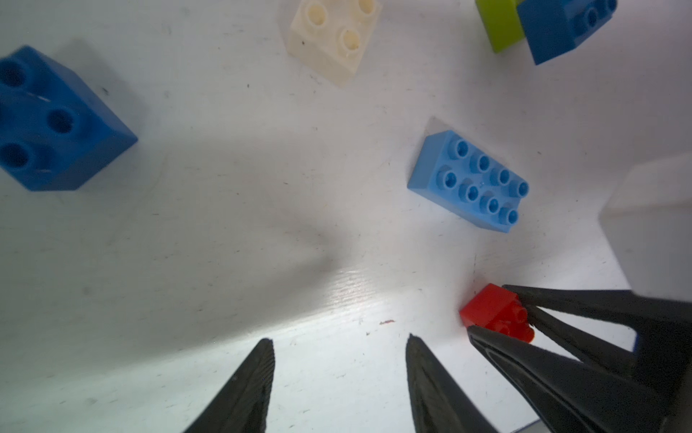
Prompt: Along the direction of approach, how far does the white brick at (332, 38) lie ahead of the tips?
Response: Something like 6.0 cm.

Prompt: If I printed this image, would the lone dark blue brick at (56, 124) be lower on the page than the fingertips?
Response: Nope.

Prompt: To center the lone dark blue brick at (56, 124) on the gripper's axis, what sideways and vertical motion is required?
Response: In the gripper frame, pointing the fingers straight at the lone dark blue brick at (56, 124) calls for a shift of 9.6 cm to the left and 7.6 cm up.

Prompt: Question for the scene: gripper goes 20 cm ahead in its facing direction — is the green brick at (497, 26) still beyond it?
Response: nope

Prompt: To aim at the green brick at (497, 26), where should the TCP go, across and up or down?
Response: Move 8.9 cm to the right and 11.5 cm up.

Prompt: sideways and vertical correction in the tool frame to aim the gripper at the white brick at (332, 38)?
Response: The sideways and vertical offset from the gripper's axis to the white brick at (332, 38) is 0.4 cm to the left and 10.4 cm up.

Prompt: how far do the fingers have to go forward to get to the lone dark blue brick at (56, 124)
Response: Around 2.2 cm to go.

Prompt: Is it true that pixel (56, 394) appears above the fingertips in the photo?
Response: Nope.

